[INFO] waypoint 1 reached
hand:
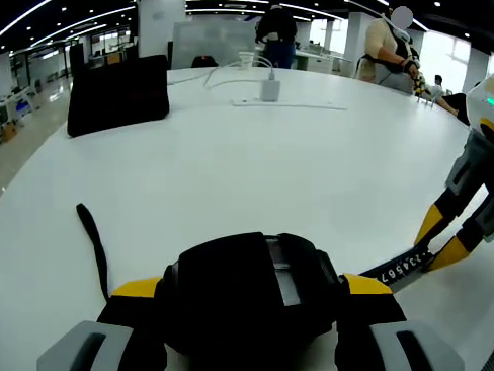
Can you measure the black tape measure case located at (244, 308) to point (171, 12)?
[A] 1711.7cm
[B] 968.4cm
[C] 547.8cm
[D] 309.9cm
[C] 547.8cm
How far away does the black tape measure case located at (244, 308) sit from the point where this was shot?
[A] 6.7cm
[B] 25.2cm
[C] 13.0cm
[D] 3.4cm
[A] 6.7cm
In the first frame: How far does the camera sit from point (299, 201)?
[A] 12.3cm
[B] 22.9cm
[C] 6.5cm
[B] 22.9cm
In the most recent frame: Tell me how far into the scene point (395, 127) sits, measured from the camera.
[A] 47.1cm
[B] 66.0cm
[A] 47.1cm
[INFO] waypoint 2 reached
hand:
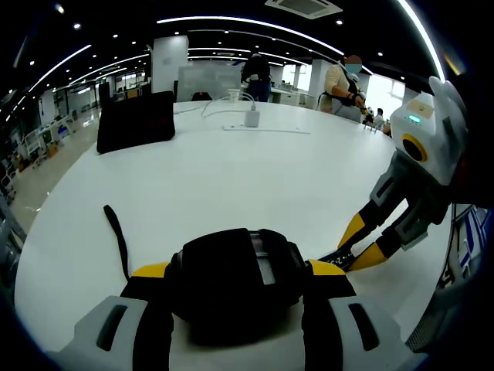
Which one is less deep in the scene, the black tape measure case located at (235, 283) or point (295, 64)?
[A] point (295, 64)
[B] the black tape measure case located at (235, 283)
[B] the black tape measure case located at (235, 283)
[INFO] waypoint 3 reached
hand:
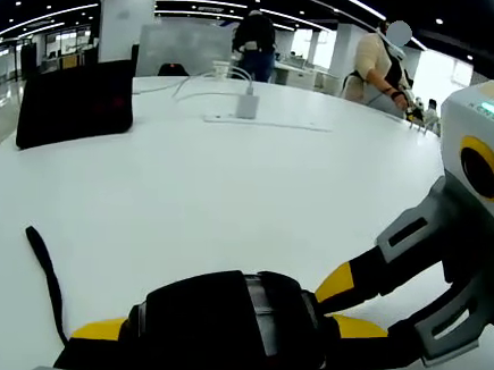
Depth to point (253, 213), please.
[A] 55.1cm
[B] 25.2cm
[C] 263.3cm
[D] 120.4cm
[B] 25.2cm
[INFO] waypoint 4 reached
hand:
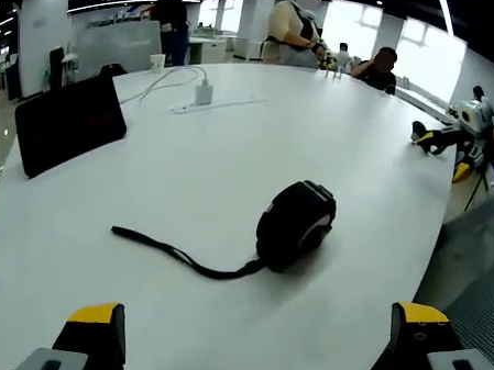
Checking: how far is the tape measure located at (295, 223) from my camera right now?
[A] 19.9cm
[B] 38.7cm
[A] 19.9cm
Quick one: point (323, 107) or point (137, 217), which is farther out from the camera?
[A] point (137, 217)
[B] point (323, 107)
[B] point (323, 107)
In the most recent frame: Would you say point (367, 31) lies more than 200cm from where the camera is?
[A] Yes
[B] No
[A] Yes
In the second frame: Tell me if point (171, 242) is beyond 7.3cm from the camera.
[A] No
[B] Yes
[B] Yes
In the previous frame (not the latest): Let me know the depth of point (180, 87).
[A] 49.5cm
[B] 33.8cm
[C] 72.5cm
[C] 72.5cm
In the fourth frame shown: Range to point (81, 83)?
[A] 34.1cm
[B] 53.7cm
[A] 34.1cm
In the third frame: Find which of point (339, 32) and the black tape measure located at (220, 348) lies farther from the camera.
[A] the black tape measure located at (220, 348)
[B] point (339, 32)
[B] point (339, 32)
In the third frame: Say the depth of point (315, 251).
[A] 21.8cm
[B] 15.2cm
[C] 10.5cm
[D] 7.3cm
[A] 21.8cm
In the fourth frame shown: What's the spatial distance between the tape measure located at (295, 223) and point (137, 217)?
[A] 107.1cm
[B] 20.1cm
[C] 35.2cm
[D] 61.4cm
[B] 20.1cm
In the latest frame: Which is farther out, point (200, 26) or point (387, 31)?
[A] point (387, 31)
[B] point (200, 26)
[B] point (200, 26)
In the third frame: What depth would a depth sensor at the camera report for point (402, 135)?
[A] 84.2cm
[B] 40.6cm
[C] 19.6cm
[A] 84.2cm
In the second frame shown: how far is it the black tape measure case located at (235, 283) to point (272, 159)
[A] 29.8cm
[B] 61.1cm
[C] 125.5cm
[A] 29.8cm
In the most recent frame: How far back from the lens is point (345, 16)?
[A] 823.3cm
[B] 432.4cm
[B] 432.4cm
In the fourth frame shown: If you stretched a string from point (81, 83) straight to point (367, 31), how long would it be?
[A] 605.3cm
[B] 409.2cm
[A] 605.3cm
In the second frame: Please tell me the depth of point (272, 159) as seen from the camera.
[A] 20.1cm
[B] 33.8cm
[B] 33.8cm
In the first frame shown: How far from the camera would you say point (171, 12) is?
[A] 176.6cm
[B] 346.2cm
[B] 346.2cm
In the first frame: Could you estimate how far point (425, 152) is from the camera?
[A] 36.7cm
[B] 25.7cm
[A] 36.7cm
